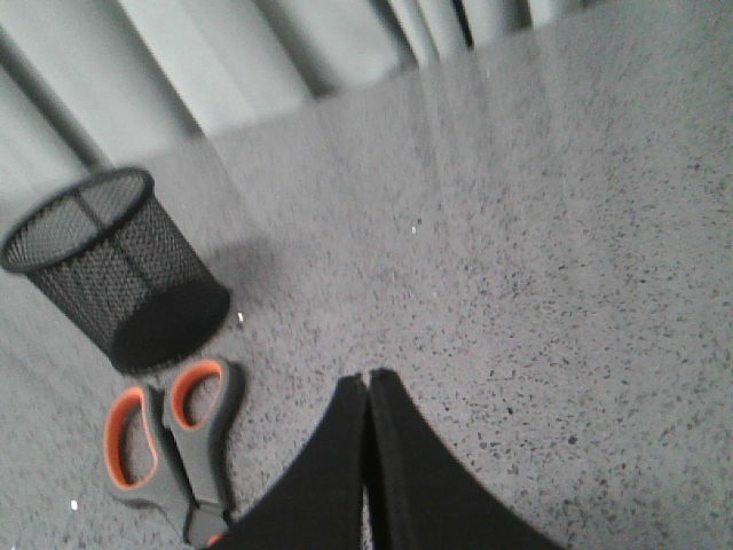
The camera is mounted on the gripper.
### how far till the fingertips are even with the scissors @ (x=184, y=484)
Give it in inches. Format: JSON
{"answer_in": 4.3}

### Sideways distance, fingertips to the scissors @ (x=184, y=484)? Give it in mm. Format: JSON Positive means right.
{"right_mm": -84}

